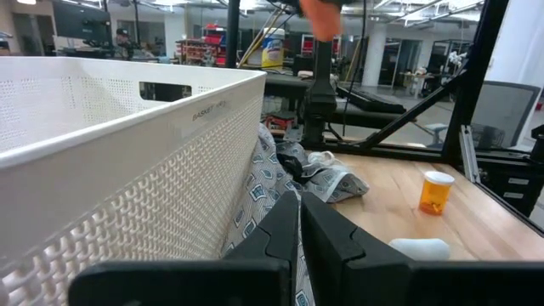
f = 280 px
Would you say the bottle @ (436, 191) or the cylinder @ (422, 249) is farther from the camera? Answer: the bottle
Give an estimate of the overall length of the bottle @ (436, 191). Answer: 8 centimetres
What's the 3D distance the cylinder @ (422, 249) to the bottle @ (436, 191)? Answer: 17 centimetres
